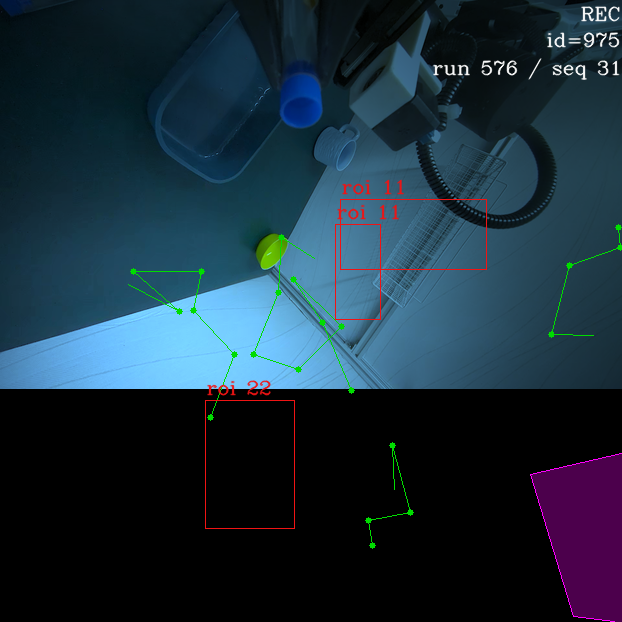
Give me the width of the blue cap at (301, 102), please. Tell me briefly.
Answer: I'd estimate 0.015 meters.
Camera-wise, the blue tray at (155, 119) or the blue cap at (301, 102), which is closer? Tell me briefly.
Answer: That's the blue cap.
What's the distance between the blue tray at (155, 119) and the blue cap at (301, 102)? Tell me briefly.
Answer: approx 0.255 meters
